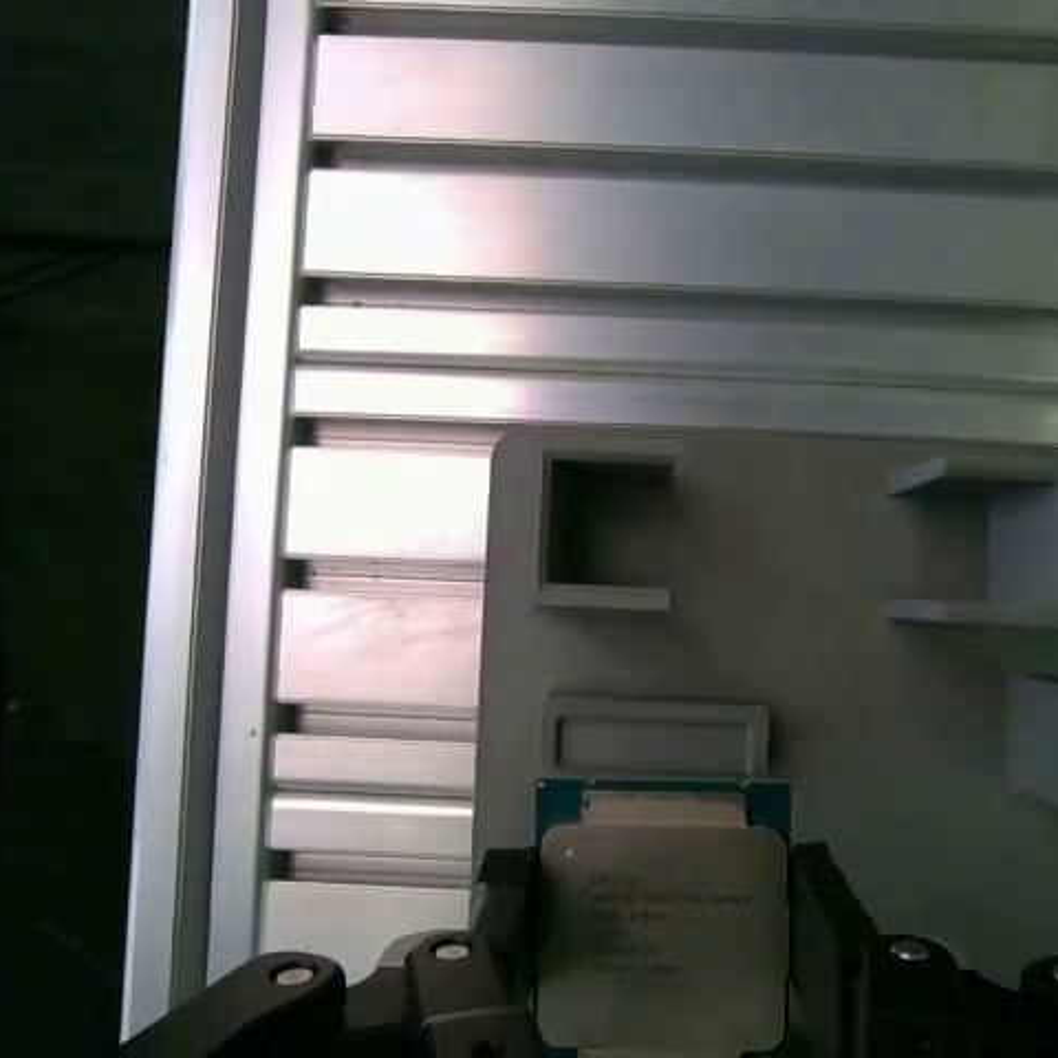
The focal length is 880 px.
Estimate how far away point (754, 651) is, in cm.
23.4
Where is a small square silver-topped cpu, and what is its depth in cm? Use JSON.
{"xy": [664, 937], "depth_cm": 14.7}
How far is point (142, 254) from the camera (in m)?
1.11
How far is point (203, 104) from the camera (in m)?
0.25
